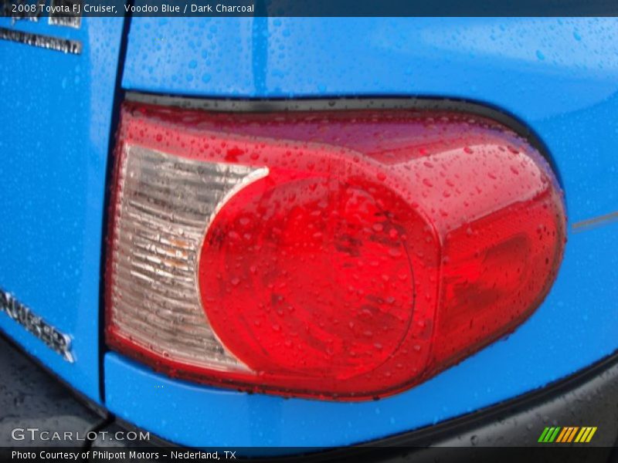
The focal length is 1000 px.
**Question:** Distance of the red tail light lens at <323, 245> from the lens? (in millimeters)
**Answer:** 709

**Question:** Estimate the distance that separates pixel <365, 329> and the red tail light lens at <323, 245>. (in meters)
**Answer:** 0.070

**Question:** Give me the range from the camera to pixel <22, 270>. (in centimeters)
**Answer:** 91.4

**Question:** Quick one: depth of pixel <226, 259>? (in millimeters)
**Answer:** 725

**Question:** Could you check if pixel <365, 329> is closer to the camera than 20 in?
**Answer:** no

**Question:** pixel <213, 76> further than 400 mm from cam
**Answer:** yes

